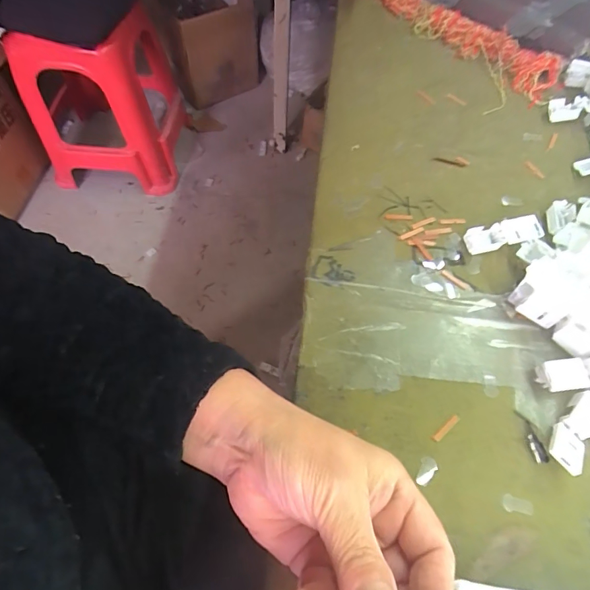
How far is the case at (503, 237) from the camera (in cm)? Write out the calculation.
Opposite edges: (464, 244), (541, 225)
Physical size ≈ 6.1 cm
Apparent size = √((541 − 464)² + (244 − 225)²) = 79 px
Focal length ≈ 410 px
Distance = focal length × physical size ÷ apparent size = 410 × 6.1 ÷ 79 = 31.7 cm
